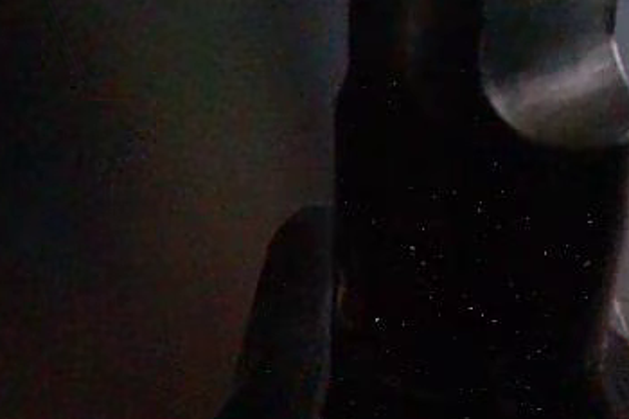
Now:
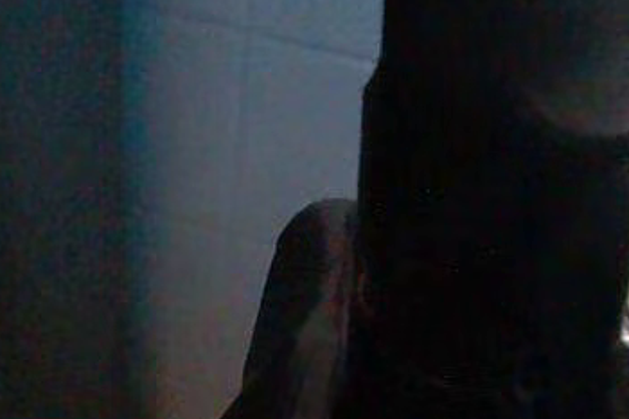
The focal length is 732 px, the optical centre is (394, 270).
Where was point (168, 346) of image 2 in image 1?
hidden
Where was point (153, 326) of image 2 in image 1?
hidden
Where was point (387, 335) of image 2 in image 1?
on the gripper
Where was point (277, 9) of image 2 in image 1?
out of view
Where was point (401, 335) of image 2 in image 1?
on the gripper
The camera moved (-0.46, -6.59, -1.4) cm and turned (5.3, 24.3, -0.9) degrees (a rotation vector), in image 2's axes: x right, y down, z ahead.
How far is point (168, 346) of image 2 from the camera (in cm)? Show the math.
In image 1: hidden, so can't triangulate
Depth ≈ 87.0 cm
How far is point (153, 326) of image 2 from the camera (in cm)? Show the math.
In image 1: hidden, so can't triangulate
Depth ≈ 86.0 cm
